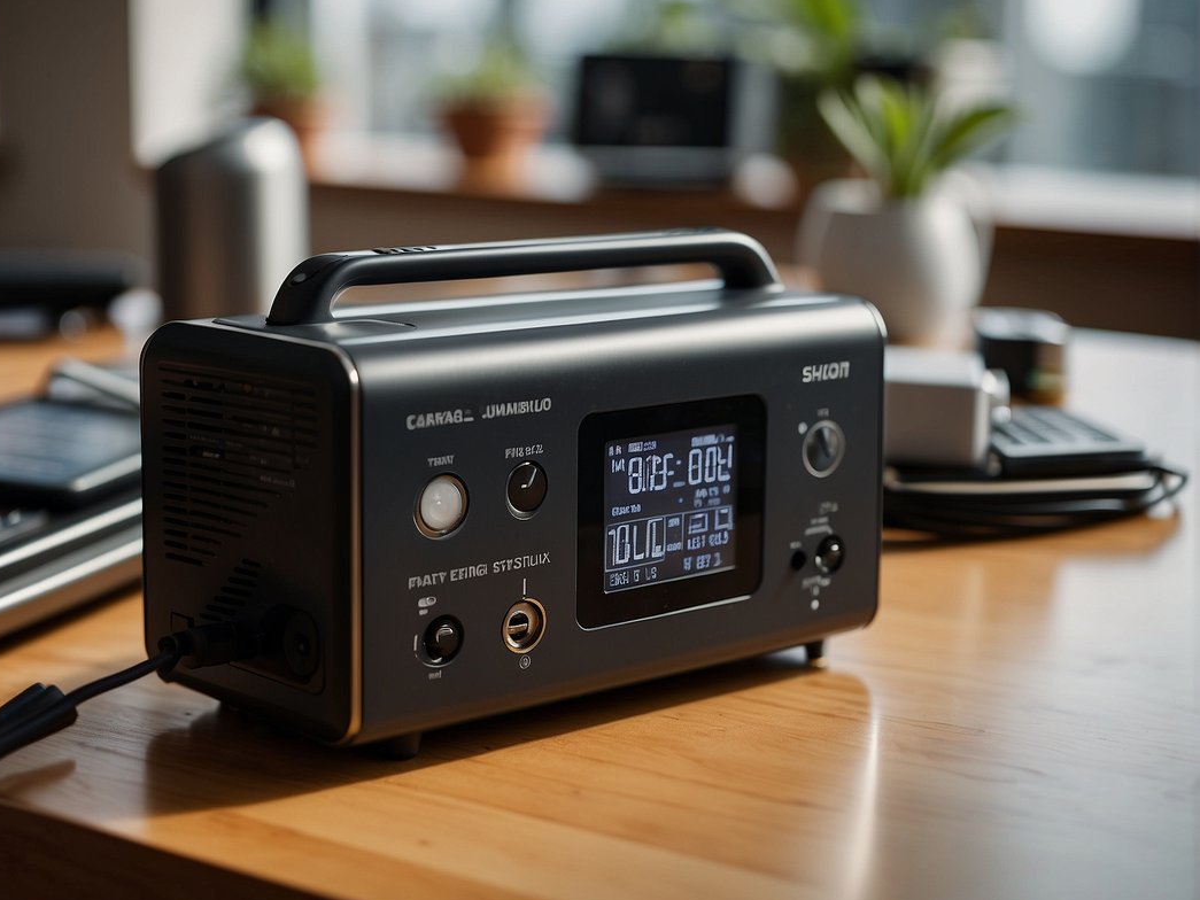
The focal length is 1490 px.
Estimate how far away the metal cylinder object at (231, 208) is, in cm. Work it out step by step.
Edge pixels: (236, 123), (236, 316)
Actual span ≈ 16.5 cm
Span in pixels = 316 - 123 = 193 px
Distance = focal length · actual span / span in pixels = 1490 · 16.5 / 193 = 127.4 cm
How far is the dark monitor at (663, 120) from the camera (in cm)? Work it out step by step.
Edge pixels: (571, 120), (734, 120)
Actual span ≈ 29.5 cm
Span in pixels = 734 - 571 = 163 px
Distance = focal length · actual span / span in pixels = 1490 · 29.5 / 163 = 269.7 cm
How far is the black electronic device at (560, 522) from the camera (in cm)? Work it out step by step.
Edge pixels: (144, 513), (883, 466)
Actual span ≈ 30.0 cm
Span in pixels = √((883 - 144)² + (513 - 466)²) = 740 px
Distance = focal length · actual span / span in pixels = 1490 · 30.0 / 740 = 60.4 cm
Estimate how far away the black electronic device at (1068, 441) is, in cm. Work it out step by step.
Edge pixels: (988, 448), (1144, 448)
Actual span ≈ 10.4 cm
Span in pixels = 1144 - 988 = 156 px
Distance = focal length · actual span / span in pixels = 1490 · 10.4 / 156 = 99.3 cm
